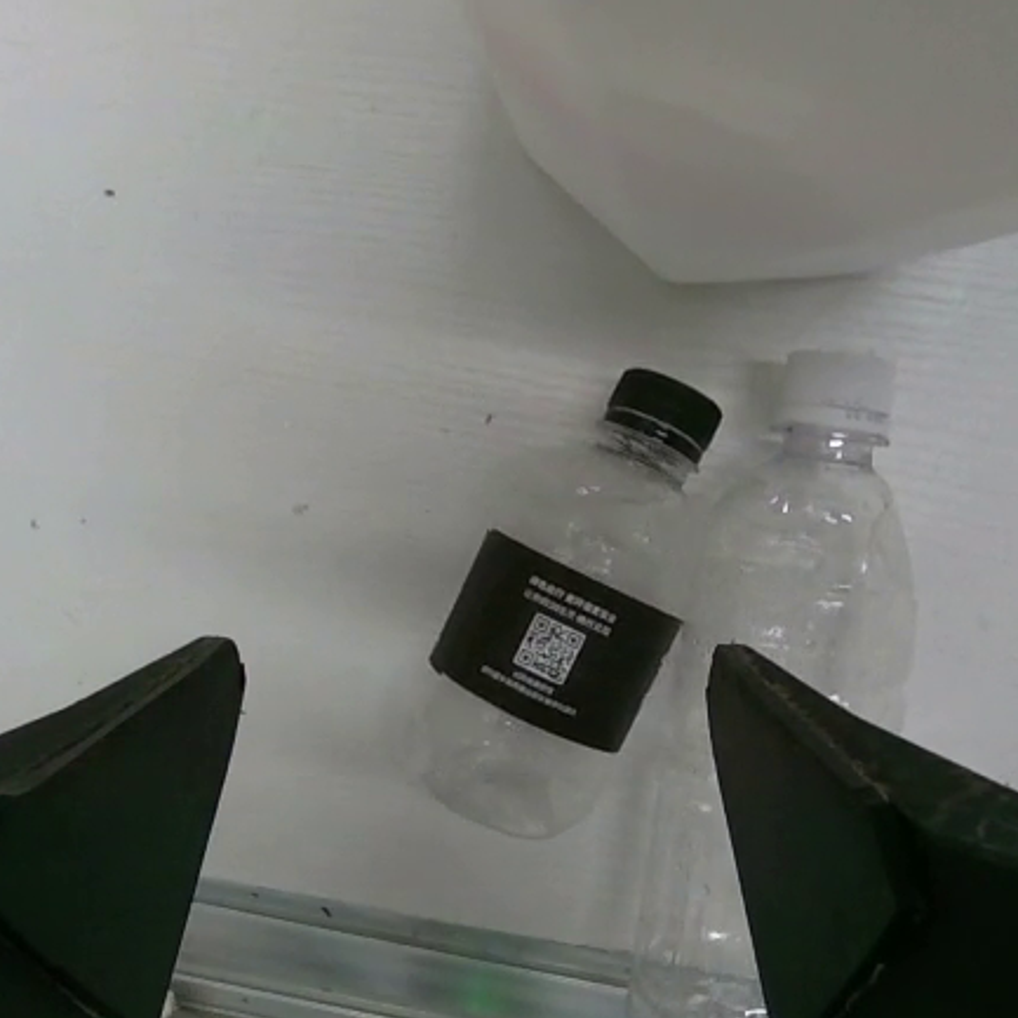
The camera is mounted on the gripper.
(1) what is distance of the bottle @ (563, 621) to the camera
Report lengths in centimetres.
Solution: 24.3
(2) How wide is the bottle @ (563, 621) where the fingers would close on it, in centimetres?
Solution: 5.9
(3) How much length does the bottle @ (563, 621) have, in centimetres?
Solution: 13.4
